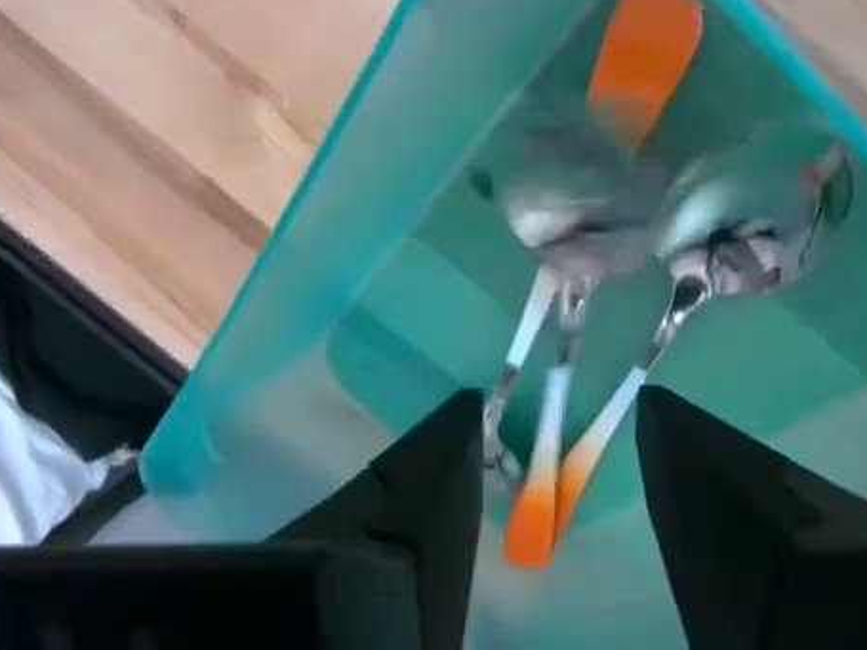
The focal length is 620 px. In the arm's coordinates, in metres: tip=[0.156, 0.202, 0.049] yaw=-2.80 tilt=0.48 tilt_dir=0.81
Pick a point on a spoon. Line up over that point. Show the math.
Spoon: pixel (732, 258)
Where the gripper would land: (645, 271)
Offset right in the picture: about 0.018 m
Offset up in the picture: about 0.007 m
Picture right, in the arm's axes = (cos(yaw), sin(yaw)) = (cos(-2.80), sin(-2.80)) = (-0.942, -0.335)
Picture up, in the arm's axes = (-sin(yaw), cos(yaw)) = (0.335, -0.942)
Move = offset right * picture right + offset up * picture up = 0.018 * (-0.942, -0.335) + 0.007 * (0.335, -0.942) = (-0.015, -0.013) m
Goal = tip + move = (0.156, 0.202) + (-0.015, -0.013) = (0.141, 0.189) m
Distance to move = sqrt((-0.015)^2 + (-0.013)^2) = 0.01985 m
Lined up to begin with (within 0.02 m)? 0.01985 < 0.02, so yes
